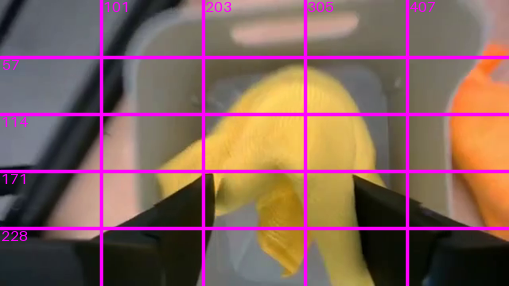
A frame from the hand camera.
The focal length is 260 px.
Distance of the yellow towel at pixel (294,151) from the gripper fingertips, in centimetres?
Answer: 2
